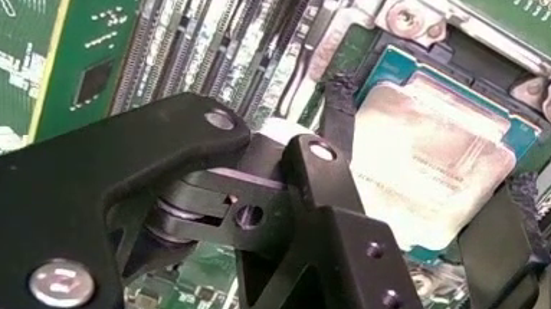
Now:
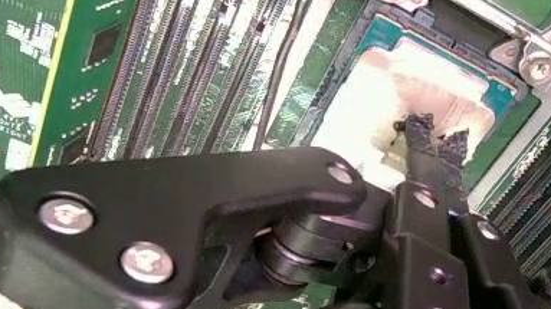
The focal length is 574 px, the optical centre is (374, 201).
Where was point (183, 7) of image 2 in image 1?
[181, 40]
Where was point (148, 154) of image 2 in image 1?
hidden
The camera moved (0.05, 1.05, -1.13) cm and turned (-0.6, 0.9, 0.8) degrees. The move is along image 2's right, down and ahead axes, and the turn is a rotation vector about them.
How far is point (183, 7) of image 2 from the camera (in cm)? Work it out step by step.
In image 1: (181, 40)
Lens distortion: small
Without the rotation = (181, 40) rotated by (0.6, -0.9, -0.8) degrees = (168, 35)
Shift in y = 35 - 7 = 28 px
Pixels from centre = 35 - 201 = -166 px
Depth = (focal length · move down - pixels from centre · move ahead) / shift = (574 · 1.05 - (-166) · (-1.13)) / 28 = (602.7 - 187.58) / 28 = 415.12 / 28 = 14.8 cm
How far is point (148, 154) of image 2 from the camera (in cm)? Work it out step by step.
In image 1: hidden, so can't triangulate
Depth by eye ≈ 17.3 cm
